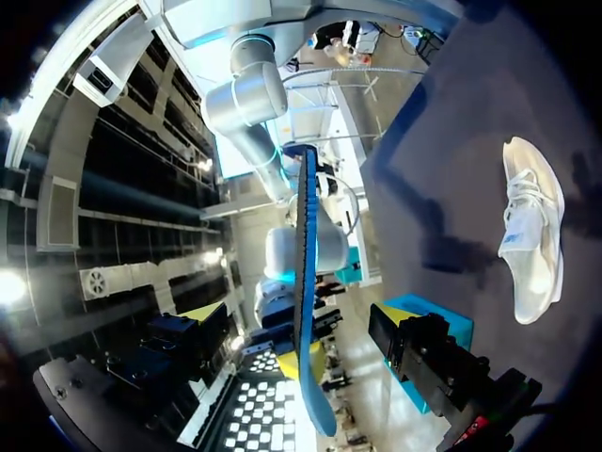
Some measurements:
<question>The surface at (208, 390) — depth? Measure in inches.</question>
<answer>~199.1 in</answer>
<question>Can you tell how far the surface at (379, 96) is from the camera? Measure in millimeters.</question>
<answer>~1689 mm</answer>
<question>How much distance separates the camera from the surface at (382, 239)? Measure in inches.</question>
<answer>~36.1 in</answer>
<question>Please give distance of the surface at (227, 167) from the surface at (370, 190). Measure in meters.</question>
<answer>~1.523 m</answer>
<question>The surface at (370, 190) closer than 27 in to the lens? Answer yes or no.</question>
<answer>No</answer>
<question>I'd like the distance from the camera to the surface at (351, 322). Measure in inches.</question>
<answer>~208.3 in</answer>
